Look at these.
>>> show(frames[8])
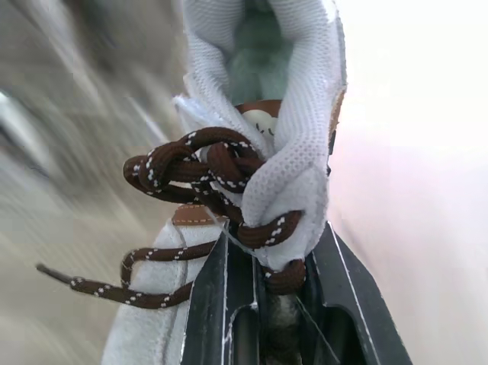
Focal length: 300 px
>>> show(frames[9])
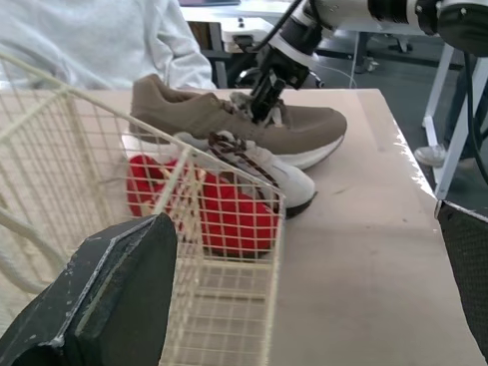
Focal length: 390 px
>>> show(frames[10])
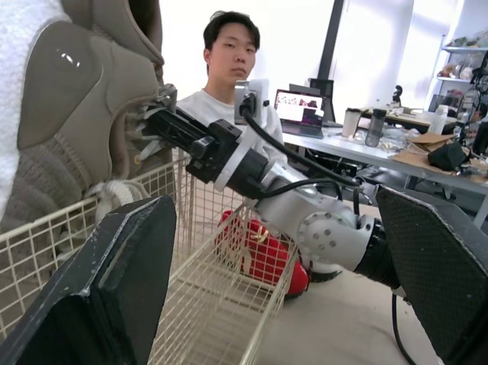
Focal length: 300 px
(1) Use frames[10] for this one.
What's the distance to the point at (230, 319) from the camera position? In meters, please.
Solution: Approximately 0.351 m.
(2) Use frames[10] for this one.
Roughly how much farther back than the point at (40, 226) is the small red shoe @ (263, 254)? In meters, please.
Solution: Approximately 0.236 m.
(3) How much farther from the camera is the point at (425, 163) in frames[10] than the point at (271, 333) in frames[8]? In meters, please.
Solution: 1.082 m.
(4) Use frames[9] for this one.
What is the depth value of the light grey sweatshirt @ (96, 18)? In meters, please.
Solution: Approximately 0.835 m.
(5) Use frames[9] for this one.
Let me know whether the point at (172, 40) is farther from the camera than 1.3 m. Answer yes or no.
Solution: No.
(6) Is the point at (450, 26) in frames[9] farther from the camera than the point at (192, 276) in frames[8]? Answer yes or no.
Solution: Yes.
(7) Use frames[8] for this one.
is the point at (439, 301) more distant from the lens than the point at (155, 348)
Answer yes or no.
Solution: Yes.
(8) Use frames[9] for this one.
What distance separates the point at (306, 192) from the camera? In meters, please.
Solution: Approximately 0.413 m.
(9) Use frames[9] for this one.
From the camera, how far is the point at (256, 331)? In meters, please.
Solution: Approximately 0.305 m.
